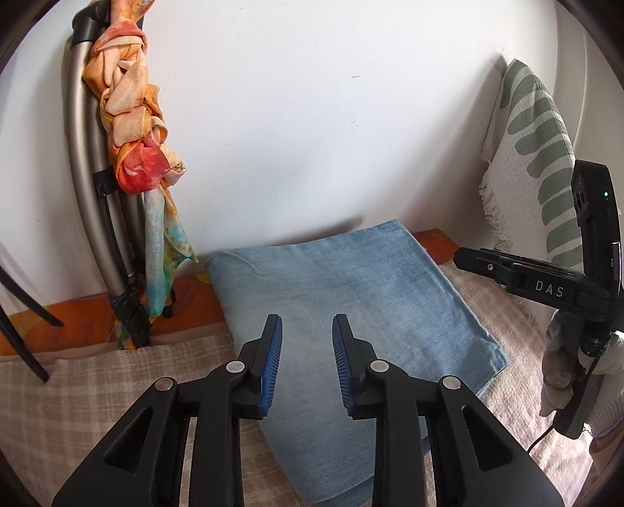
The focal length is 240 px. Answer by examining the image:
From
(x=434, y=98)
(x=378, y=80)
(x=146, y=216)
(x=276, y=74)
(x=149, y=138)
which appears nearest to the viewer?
(x=149, y=138)

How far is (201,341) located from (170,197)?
13.8cm

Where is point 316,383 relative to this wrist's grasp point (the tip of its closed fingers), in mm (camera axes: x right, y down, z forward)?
(7, 58, 30)

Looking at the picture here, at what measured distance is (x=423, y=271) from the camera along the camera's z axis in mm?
261

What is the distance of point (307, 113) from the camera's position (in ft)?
0.68

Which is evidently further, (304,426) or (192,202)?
(192,202)

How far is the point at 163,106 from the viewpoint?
14.6 centimetres

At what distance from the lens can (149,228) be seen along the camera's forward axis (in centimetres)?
14.9

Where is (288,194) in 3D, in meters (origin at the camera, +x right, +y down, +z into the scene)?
(-0.022, -0.072, 0.264)

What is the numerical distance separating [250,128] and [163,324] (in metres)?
0.22

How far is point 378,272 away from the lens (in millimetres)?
261

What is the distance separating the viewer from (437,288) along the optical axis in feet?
0.81

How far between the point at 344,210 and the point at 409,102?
17.4 cm

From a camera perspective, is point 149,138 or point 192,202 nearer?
point 149,138

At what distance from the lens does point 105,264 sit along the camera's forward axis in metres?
0.14

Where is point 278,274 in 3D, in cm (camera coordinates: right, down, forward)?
(-2.9, 1.6, 24.0)

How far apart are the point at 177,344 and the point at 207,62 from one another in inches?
10.25

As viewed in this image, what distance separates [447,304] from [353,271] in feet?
0.38

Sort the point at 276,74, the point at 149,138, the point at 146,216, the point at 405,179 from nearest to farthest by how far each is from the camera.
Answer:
the point at 149,138 → the point at 146,216 → the point at 276,74 → the point at 405,179

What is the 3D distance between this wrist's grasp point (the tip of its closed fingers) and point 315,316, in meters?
0.08

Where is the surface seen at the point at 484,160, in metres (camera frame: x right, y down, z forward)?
(0.345, -0.192, 0.345)

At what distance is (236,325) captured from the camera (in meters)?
0.18

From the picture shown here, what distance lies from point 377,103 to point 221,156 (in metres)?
0.18

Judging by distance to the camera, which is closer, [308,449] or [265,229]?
[308,449]

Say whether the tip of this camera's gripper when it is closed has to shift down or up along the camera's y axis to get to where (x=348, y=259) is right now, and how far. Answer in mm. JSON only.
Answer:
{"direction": "up", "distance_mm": 34}

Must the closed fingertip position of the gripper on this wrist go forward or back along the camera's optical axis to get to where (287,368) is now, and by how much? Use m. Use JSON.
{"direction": "forward", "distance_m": 0.035}

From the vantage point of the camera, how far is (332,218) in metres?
0.32
